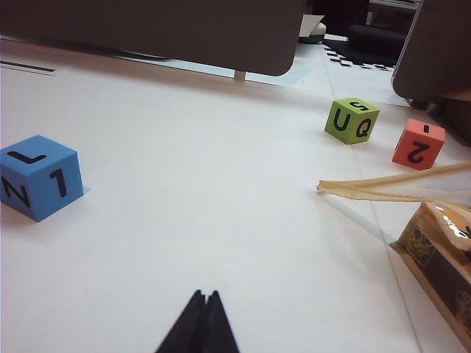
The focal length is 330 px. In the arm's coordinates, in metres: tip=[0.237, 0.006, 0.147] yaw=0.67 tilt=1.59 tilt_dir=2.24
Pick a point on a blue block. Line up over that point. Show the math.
Blue block: at (37, 176)
Going straight down, the gripper lands: below the image
Offset right in the image ≈ -0.151 m
Offset up in the image ≈ 0.173 m
Image right, in the arm's axes = (cos(yaw), sin(yaw)) = (cos(0.67), sin(0.67)) = (0.784, 0.621)
Image up, in the arm's axes = (-sin(yaw), cos(yaw)) = (-0.621, 0.784)
Move = offset right × image right + offset up × image up = -0.151 × (0.784, 0.621) + 0.173 × (-0.621, 0.784) = (-0.226, 0.042) m
New position = tip + move = (0.237, 0.006) + (-0.226, 0.042) = (0.011, 0.048) m
Length of the move = √((-0.226)² + 0.042²) = 0.230 m
Lined up before moving (within 0.02 m)? 0.230 ≥ 0.02, so no
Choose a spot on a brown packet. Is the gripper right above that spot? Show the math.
Brown packet: at (441, 251)
Going straight down, the gripper lands: below the image
Offset right in the image ≈ 0.183 m
Offset up in the image ≈ 0.143 m
Image right, in the arm's axes = (cos(yaw), sin(yaw)) = (cos(0.67), sin(0.67)) = (0.784, 0.621)
Image up, in the arm's axes = (-sin(yaw), cos(yaw)) = (-0.621, 0.784)
Move = offset right × image right + offset up × image up = 0.183 × (0.784, 0.621) + 0.143 × (-0.621, 0.784) = (0.055, 0.226) m
New position = tip + move = (0.237, 0.006) + (0.055, 0.226) = (0.292, 0.232) m
Length of the move = √(0.055² + 0.226²) = 0.233 m
Lined up (within 0.02 m)? 0.233 ≥ 0.02, so no
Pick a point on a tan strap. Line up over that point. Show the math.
Tan strap: at (353, 189)
Going straight down, the gripper lands: below the image
Offset right in the image ≈ 0.154 m
Offset up in the image ≈ 0.267 m
Image right, in the arm's axes = (cos(yaw), sin(yaw)) = (cos(0.67), sin(0.67)) = (0.784, 0.621)
Image up, in the arm's axes = (-sin(yaw), cos(yaw)) = (-0.621, 0.784)
Move = offset right × image right + offset up × image up = 0.154 × (0.784, 0.621) + 0.267 × (-0.621, 0.784) = (-0.045, 0.305) m
New position = tip + move = (0.237, 0.006) + (-0.045, 0.305) = (0.192, 0.311) m
Length of the move = √((-0.045)² + 0.305²) = 0.308 m
Lined up before moving (within 0.02 m)? 0.308 ≥ 0.02, so no
